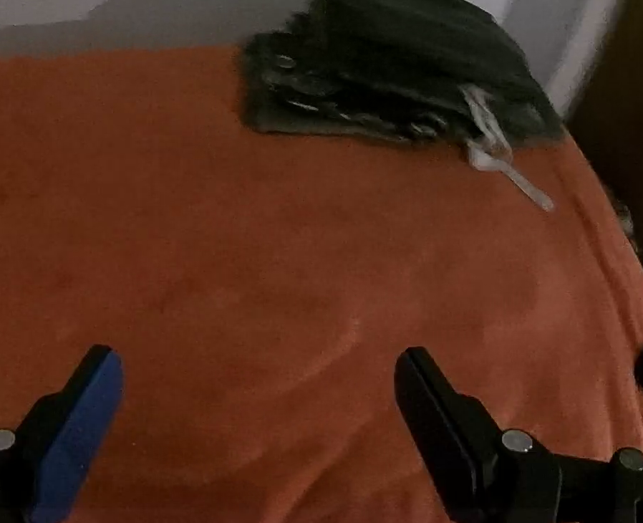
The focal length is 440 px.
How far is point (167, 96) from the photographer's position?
608mm

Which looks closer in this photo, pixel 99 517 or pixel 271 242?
pixel 99 517

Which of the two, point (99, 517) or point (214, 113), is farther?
point (214, 113)

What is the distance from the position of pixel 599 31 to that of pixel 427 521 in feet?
3.999

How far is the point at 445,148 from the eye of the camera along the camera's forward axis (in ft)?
2.084

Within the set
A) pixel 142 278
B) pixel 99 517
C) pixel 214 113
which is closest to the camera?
pixel 99 517

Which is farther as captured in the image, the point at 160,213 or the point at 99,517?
the point at 160,213

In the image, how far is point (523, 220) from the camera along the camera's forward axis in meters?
0.582

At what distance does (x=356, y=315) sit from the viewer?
18.10 inches

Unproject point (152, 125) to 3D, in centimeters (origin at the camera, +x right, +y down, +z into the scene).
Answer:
(-23.5, -19.1, 56.6)

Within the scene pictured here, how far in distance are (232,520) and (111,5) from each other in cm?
94.0

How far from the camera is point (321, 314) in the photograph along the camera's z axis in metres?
0.454

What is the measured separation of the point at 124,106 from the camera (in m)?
0.580

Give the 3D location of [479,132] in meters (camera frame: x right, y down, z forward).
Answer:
(0.247, -0.190, 0.628)

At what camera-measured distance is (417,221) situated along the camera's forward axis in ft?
1.786

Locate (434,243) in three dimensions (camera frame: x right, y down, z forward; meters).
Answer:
(0.138, -0.020, 0.529)

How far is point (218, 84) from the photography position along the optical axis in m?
0.640

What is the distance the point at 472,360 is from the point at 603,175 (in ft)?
3.036

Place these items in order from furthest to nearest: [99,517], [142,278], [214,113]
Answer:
[214,113]
[142,278]
[99,517]

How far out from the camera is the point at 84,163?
1.663 ft

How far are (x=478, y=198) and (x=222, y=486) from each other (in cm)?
48.1

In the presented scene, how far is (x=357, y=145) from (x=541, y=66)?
773mm
